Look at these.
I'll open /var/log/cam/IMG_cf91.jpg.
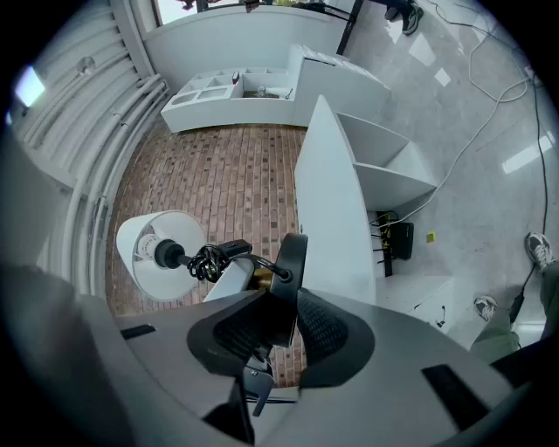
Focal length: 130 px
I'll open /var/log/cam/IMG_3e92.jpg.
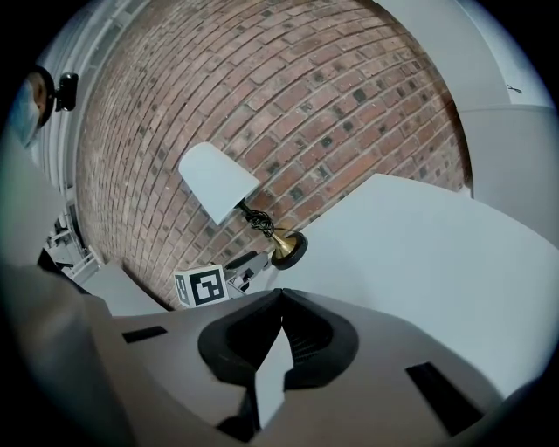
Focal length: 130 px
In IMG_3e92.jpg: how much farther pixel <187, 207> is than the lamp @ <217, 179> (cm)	19.4
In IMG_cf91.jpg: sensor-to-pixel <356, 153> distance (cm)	67.0
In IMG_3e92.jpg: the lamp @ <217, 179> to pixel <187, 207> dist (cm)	30.8
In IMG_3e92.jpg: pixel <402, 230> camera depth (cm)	17.9
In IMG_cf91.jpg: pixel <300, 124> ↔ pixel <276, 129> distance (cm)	23.1
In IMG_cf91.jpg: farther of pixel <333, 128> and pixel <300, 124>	pixel <300, 124>
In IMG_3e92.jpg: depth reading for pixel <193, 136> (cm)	35.0
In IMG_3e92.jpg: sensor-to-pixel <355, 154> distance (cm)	35.6
